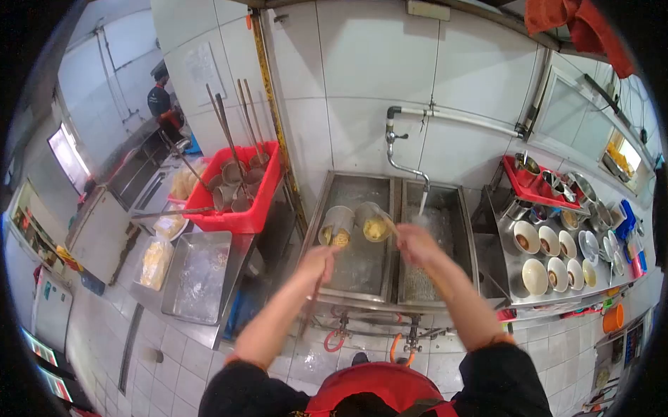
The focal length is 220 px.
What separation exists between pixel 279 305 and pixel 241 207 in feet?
1.617

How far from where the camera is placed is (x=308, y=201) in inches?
48.01

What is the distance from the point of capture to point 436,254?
379mm

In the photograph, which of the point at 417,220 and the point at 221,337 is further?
the point at 417,220

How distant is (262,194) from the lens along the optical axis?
756 millimetres

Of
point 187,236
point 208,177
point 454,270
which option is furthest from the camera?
point 208,177

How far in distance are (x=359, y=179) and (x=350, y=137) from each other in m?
0.208

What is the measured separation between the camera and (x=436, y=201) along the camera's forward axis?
935mm

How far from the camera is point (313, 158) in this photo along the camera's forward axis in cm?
102.0

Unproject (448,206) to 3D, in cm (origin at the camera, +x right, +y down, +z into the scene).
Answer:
(53.2, -1.2, 91.4)

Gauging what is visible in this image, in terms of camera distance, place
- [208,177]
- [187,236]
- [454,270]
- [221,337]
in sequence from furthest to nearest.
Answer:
[208,177] > [187,236] > [221,337] > [454,270]

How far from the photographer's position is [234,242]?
28.28 inches

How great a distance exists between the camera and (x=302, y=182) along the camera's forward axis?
1.150 metres

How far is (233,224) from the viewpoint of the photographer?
28.11 inches

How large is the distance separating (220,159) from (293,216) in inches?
19.94

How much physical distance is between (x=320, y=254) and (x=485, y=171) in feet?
2.879

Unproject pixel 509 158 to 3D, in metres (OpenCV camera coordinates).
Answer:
(0.761, -0.227, 0.700)

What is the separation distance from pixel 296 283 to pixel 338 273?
39.4cm

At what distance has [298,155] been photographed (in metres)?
1.019

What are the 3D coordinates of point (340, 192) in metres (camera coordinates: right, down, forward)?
(0.031, -0.072, 1.001)

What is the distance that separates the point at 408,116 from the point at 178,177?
107.9 cm

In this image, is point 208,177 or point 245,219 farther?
point 208,177

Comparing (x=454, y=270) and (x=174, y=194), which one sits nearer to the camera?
(x=454, y=270)
